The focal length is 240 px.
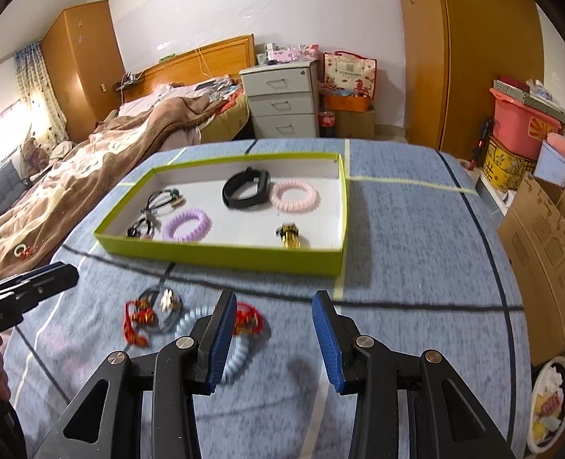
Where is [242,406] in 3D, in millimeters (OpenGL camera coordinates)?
(-24, -110, -115)

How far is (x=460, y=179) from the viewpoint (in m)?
0.252

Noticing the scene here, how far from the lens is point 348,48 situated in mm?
1202

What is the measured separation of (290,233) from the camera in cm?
19.8

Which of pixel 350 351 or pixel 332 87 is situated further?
pixel 332 87

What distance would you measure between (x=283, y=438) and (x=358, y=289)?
119mm

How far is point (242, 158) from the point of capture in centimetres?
28.7

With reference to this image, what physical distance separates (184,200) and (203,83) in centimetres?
152.0

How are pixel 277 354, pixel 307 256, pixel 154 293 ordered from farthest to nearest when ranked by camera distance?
pixel 154 293 → pixel 307 256 → pixel 277 354

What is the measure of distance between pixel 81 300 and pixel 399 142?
179.7 centimetres

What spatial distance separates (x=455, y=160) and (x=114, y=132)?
165.9 cm

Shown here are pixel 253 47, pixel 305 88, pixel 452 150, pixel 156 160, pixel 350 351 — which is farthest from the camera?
pixel 253 47

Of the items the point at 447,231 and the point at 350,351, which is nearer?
the point at 350,351

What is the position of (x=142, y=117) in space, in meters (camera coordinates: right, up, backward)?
(-0.848, 0.705, -1.146)

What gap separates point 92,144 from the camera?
105.0cm

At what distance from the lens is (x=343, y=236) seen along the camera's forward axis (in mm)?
164

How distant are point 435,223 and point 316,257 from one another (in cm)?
14.1

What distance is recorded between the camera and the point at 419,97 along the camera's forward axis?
0.965 m

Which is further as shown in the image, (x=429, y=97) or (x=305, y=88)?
(x=305, y=88)

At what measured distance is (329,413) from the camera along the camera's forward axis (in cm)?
10.6

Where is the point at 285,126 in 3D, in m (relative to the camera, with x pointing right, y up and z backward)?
(0.020, 0.612, -1.301)

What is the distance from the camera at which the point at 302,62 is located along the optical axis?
1046 mm

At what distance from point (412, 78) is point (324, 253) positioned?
1.494m
